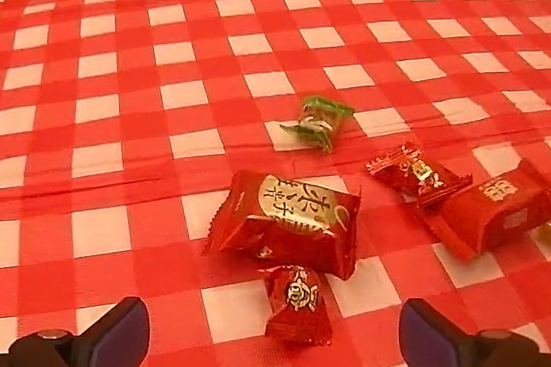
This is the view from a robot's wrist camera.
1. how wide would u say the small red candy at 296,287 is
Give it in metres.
0.02 meters.
